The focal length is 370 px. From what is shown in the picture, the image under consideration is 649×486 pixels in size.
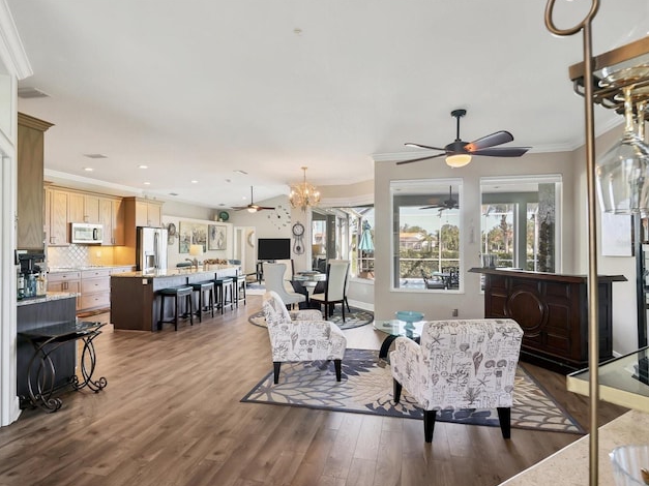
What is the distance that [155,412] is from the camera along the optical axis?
2936 millimetres

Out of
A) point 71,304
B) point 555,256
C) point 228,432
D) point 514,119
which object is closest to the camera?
point 228,432

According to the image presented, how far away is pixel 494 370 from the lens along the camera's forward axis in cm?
243

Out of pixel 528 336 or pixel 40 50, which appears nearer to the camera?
pixel 40 50

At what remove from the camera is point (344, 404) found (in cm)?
306

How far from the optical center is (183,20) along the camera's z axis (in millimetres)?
2436

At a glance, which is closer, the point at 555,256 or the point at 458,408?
the point at 458,408

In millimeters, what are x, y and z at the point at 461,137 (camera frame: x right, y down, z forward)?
(1815, -1410, 4862)

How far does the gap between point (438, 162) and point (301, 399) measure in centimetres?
414

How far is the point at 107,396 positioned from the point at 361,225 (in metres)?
6.17

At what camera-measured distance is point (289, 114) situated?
4109 millimetres

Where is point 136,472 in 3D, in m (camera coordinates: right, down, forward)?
(-1.12, 1.36, 2.17)

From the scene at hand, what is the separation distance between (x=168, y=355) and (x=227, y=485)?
276cm

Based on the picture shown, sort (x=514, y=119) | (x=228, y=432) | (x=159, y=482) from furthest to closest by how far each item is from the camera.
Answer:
(x=514, y=119) → (x=228, y=432) → (x=159, y=482)

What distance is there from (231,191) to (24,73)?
751 cm

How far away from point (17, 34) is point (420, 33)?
2.83 metres

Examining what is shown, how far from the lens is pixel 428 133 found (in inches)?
188

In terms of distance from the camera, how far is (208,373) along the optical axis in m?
3.81

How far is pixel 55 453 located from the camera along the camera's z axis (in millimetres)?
2351

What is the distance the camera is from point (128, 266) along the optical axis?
318 inches

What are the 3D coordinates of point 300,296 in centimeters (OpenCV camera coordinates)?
(-44, 98, 670)

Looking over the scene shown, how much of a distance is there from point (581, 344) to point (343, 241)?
6.09m

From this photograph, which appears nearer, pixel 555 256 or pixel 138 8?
pixel 138 8
